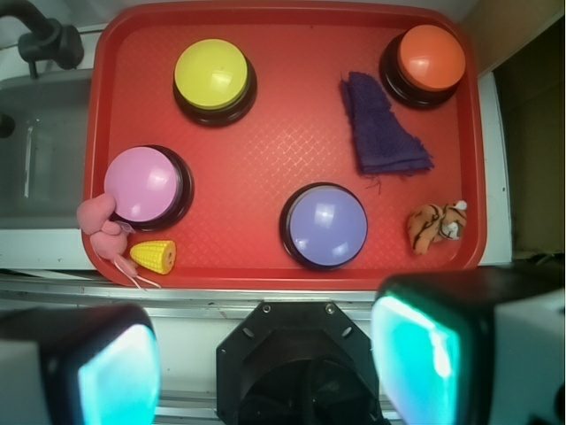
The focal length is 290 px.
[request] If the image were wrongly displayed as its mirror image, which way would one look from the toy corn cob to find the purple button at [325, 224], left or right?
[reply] left
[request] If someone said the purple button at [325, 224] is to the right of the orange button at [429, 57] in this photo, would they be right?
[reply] no
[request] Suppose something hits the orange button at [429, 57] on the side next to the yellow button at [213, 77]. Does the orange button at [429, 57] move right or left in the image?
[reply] right
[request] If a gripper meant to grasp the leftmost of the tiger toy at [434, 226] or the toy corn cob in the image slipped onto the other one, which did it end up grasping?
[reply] the tiger toy
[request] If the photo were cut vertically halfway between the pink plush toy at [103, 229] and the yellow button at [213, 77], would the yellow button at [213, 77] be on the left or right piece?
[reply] right
